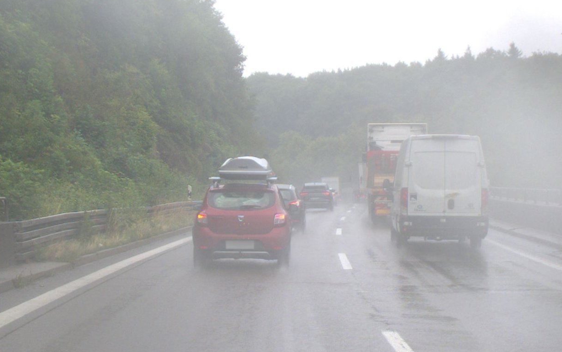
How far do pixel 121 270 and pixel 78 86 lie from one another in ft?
125

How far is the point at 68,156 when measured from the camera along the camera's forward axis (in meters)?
50.2

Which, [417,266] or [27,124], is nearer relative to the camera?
[417,266]

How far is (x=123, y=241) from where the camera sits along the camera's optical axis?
33.2 metres

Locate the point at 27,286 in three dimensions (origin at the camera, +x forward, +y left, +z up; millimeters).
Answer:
(21886, 3520, -1524)

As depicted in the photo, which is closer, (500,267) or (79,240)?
(79,240)

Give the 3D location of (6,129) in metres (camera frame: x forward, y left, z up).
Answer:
(42.90, 7.48, 1.26)

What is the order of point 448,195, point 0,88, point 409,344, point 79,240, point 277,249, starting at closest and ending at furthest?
point 409,344
point 277,249
point 79,240
point 448,195
point 0,88

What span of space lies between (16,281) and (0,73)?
25815 millimetres

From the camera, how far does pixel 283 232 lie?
26800 mm

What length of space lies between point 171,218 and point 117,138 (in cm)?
1592

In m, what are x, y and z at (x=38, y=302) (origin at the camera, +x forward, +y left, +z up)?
(19.47, 2.99, -1.55)

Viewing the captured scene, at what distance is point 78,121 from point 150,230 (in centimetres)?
1725

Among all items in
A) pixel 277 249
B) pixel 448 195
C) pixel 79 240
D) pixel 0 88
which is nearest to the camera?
pixel 277 249

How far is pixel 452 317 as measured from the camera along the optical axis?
34.1 meters

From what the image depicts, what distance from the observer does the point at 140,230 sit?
36914 millimetres

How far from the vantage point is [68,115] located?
178ft

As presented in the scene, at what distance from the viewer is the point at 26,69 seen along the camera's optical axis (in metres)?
51.6

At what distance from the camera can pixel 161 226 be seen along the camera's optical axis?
129 ft

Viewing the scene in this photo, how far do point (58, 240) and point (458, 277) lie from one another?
9.60 metres

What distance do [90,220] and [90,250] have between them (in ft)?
16.8

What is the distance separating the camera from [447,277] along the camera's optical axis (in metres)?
34.3

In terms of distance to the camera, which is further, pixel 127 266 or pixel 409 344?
pixel 127 266
